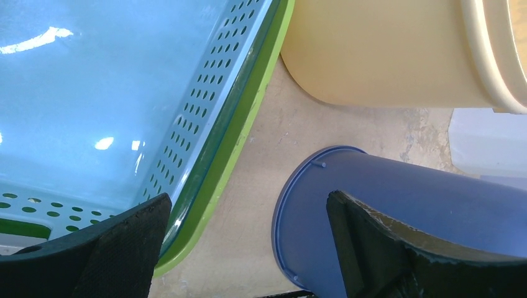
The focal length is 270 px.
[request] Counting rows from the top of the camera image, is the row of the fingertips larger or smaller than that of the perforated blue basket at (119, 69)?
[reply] The row number is larger for the fingertips.
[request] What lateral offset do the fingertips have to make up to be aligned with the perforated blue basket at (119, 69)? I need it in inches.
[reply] Around 4.9 in to the left.
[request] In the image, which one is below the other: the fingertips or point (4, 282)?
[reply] In the image, point (4, 282) is below the fingertips.
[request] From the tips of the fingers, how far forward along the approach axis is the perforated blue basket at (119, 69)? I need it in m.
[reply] 0.134 m more.
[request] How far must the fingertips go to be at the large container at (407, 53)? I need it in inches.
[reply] Looks like 6.5 in.
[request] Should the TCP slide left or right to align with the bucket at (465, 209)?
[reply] Easy: right.
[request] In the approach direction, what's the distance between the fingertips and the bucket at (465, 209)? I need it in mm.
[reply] Around 37 mm forward.
